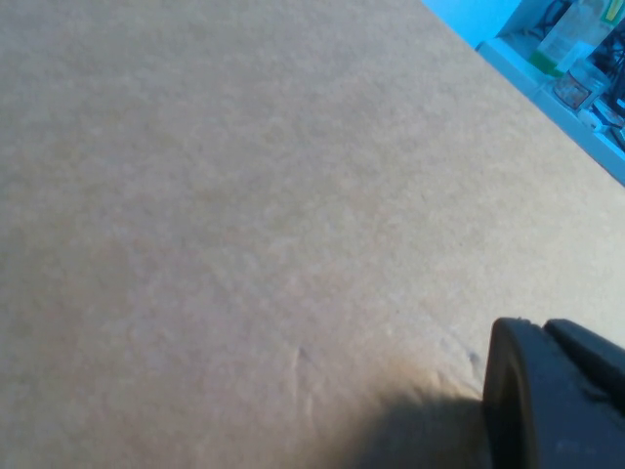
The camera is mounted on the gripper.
Can you tell if the spot at [577, 361] is closer to the camera than the spot at [178, 149]?
Answer:
Yes
i need the depth for the spot at [359, 80]
Roughly is fine.
Answer:
About 20cm
Of the spot at [466, 413] and the spot at [578, 184], which sits deeper in the scene?
Answer:
The spot at [578, 184]
I want to know how far the spot at [578, 184] is from the spot at [359, 80]. Roughly is fine.
Answer:
About 9cm
